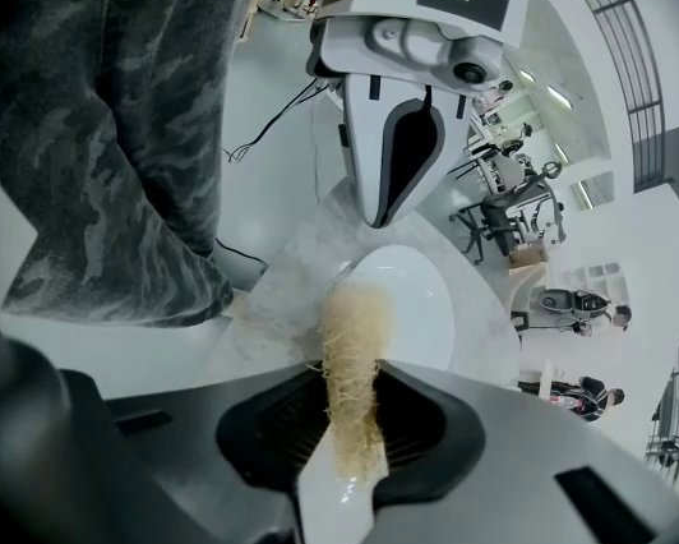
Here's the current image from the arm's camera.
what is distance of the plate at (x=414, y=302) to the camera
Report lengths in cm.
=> roughly 18.6cm
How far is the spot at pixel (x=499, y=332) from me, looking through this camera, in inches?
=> roughly 12.3in
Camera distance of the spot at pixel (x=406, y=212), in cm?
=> roughly 13.6cm
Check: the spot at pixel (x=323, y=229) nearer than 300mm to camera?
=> yes
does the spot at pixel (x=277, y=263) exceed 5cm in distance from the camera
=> yes
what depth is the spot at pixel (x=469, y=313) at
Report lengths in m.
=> roughly 0.251m
